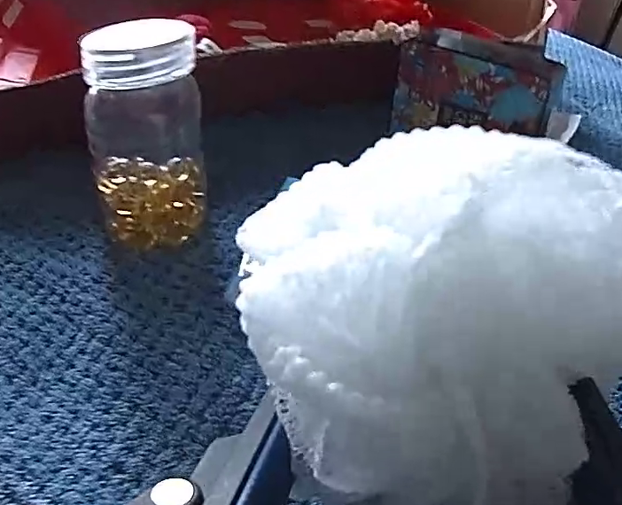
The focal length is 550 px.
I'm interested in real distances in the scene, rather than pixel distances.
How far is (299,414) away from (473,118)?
166 millimetres

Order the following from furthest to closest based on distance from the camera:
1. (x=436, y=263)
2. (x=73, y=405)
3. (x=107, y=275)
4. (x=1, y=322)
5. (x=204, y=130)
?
(x=204, y=130) → (x=107, y=275) → (x=1, y=322) → (x=73, y=405) → (x=436, y=263)

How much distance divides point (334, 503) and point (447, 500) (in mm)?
22

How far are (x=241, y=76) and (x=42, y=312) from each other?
153mm

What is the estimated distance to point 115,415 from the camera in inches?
5.64

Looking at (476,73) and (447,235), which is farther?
(476,73)

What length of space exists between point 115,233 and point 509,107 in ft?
0.539

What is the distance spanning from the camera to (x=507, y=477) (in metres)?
0.089

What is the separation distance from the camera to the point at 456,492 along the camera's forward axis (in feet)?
0.297

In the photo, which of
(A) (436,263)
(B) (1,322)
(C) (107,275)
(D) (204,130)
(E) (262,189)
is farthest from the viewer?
(D) (204,130)

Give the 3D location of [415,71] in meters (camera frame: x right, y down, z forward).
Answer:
(0.043, -0.078, 0.222)

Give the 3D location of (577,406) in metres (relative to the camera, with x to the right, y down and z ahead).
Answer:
(0.049, 0.030, 0.091)

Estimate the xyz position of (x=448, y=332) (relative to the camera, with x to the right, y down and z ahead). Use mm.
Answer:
(23, 13, 87)

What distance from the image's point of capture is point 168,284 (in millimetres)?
186

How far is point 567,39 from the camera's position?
1.659ft

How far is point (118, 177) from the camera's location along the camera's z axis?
186 mm

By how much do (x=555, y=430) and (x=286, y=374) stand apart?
49mm

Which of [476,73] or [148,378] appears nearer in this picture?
[148,378]

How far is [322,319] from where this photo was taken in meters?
0.092

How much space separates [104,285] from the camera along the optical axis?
0.184 meters

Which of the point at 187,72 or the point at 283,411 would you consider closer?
the point at 283,411

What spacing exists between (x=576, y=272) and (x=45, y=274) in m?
0.177

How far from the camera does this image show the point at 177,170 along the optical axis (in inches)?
7.59
